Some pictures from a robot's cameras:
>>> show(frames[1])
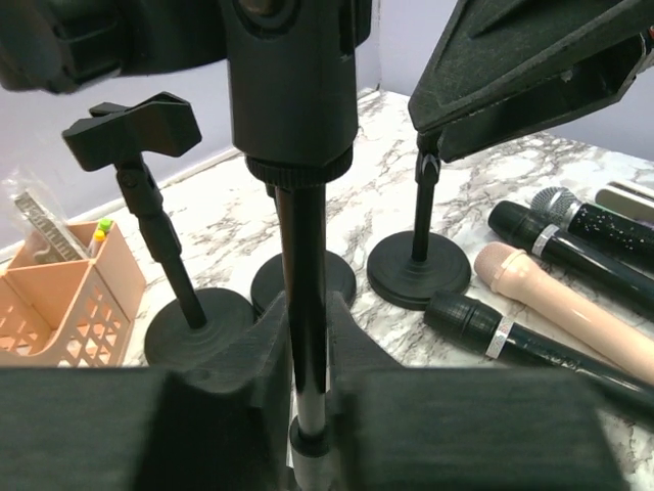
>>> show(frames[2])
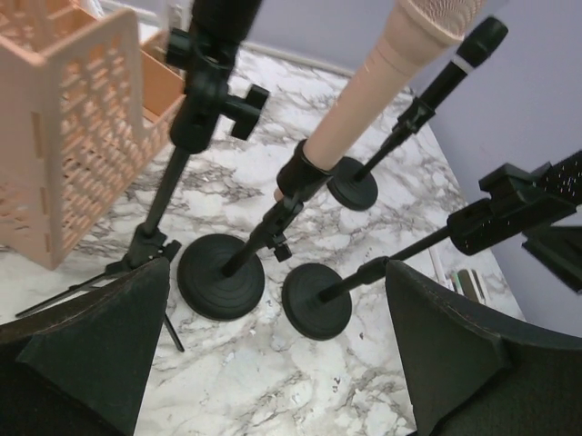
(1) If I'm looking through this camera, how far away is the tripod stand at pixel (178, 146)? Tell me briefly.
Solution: Approximately 0.175 metres.
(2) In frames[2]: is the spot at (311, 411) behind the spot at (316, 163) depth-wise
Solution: Yes
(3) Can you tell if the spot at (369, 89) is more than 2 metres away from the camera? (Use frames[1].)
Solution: No
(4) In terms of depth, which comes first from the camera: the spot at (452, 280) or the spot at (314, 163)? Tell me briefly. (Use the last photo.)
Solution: Looks like the spot at (314, 163).
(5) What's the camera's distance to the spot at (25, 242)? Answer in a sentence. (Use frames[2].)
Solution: It's about 0.328 metres away.
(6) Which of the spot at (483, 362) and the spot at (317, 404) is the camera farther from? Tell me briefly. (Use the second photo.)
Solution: Farther: the spot at (317, 404)
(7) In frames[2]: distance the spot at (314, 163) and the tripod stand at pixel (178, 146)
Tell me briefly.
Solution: Approximately 0.147 metres.
